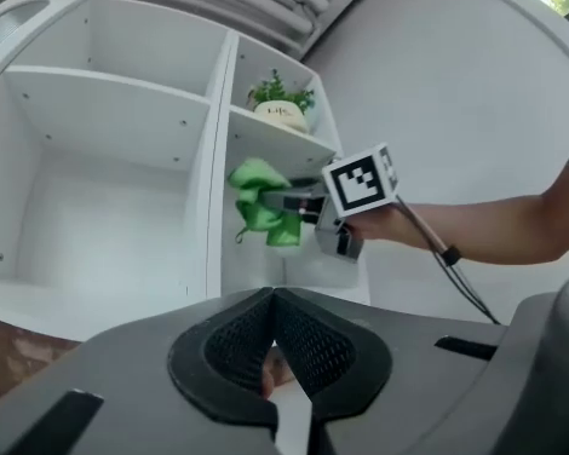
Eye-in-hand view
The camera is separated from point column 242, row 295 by 102 millimeters.
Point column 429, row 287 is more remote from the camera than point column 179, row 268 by 132 millimeters.
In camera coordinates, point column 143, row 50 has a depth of 269 millimeters.
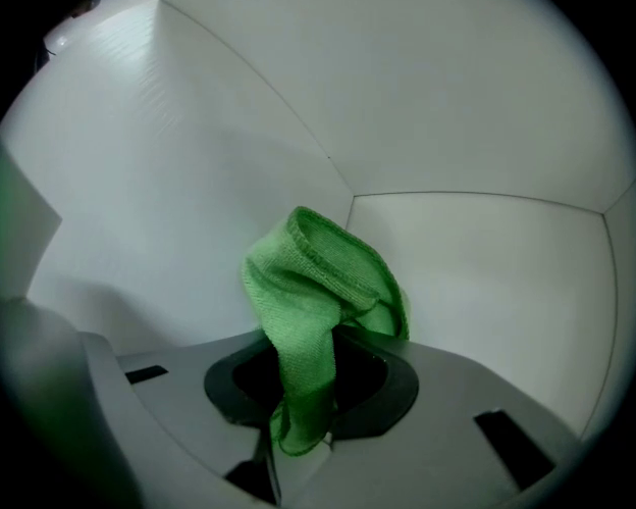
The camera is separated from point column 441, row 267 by 97 millimeters.
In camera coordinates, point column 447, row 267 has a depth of 95 millimeters.
